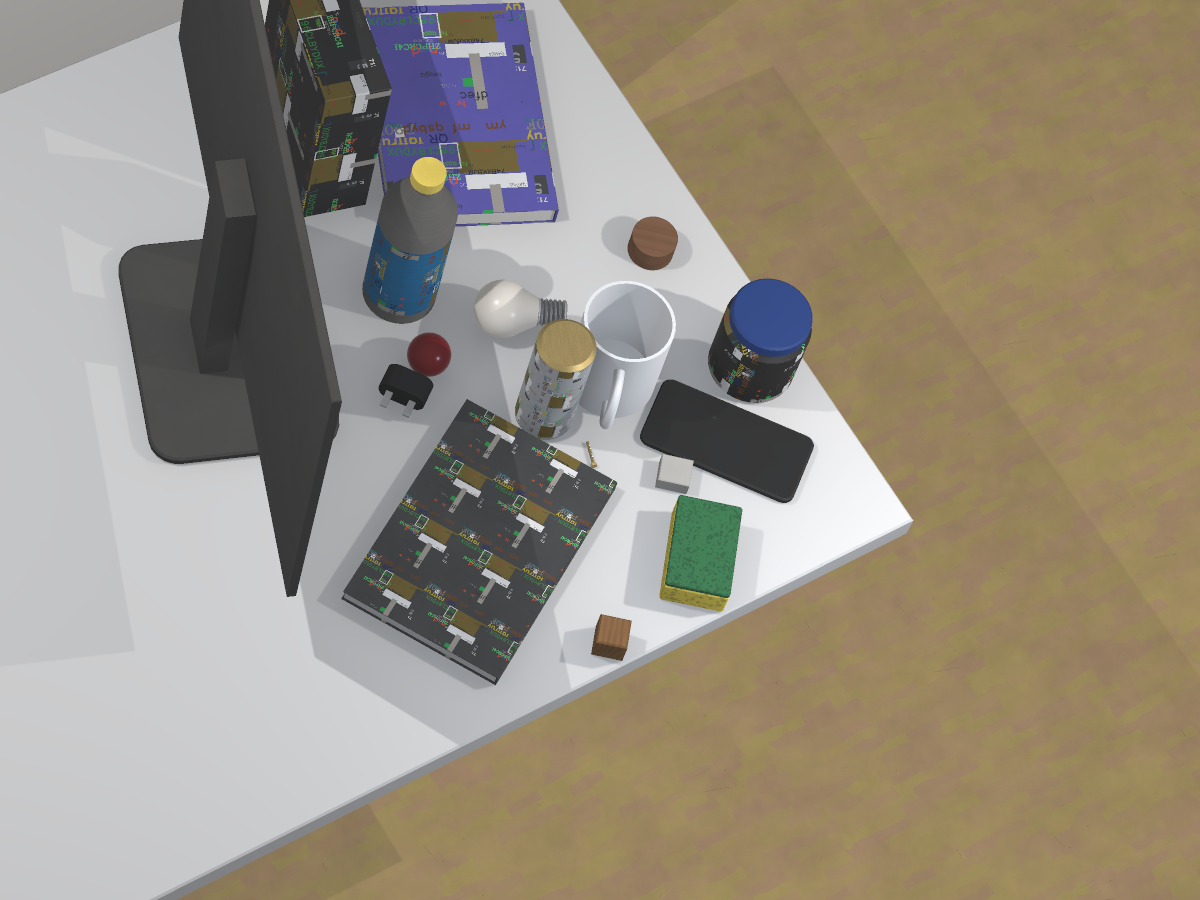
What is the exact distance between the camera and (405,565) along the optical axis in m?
3.416

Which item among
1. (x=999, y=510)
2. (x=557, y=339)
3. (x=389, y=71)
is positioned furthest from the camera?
(x=999, y=510)

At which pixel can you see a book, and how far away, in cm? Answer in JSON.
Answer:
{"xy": [466, 108], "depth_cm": 363.6}

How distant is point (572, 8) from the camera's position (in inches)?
188.46

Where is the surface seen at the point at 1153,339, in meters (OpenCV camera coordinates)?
(0.664, -0.132, 4.708)

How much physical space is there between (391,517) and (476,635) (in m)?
0.132

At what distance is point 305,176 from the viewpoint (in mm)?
3525

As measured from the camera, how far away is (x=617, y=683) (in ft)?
14.356

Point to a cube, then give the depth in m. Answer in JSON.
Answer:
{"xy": [611, 637], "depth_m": 3.403}

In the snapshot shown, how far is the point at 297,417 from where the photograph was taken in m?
3.167

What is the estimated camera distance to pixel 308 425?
3122 mm

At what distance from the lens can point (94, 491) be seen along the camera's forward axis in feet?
11.204

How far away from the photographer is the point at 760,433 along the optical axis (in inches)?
139.59

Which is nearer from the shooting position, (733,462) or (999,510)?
(733,462)

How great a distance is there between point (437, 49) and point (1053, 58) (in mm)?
1413

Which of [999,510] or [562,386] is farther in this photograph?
[999,510]

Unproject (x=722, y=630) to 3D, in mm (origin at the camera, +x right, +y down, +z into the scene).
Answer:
(138, 204, 4429)

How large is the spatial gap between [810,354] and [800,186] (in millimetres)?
231

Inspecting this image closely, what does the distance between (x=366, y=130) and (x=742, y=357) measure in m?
0.390
